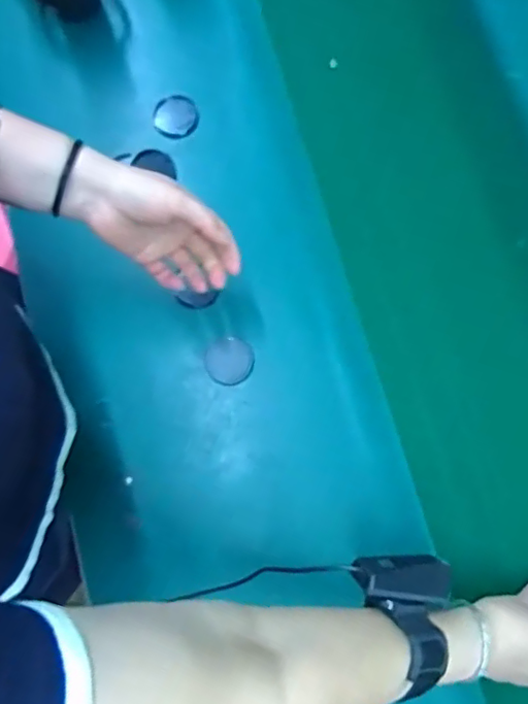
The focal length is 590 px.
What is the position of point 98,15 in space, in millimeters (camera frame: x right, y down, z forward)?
(-198, -399, 732)

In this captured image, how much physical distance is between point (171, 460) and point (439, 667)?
0.319m

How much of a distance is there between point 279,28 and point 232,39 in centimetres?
6.0

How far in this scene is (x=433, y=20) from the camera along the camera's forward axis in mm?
726

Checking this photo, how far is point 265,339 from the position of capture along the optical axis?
652 mm

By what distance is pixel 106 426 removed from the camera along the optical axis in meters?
0.615

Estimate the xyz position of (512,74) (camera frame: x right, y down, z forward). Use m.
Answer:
(0.284, -0.316, 0.714)

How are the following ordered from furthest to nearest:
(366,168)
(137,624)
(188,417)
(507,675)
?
1. (366,168)
2. (188,417)
3. (507,675)
4. (137,624)

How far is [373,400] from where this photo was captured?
0.630 m

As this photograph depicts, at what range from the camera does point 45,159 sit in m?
0.452

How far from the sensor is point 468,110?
71.4 cm

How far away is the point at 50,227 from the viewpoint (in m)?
0.624

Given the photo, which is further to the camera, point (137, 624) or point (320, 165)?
point (320, 165)

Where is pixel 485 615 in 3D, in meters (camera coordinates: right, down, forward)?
(0.176, 0.210, 0.460)

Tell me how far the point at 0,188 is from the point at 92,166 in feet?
0.230

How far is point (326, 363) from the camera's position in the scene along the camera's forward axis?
25.44 inches

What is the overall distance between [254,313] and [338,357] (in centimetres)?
10.5

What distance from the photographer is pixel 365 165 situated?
27.43 inches

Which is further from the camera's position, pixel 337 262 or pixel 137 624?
pixel 337 262

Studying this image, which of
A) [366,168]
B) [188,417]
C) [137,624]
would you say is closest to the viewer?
[137,624]

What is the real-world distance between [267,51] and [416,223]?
0.285 meters

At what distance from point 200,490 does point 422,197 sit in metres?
0.411

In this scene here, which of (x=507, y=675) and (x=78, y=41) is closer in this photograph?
(x=507, y=675)
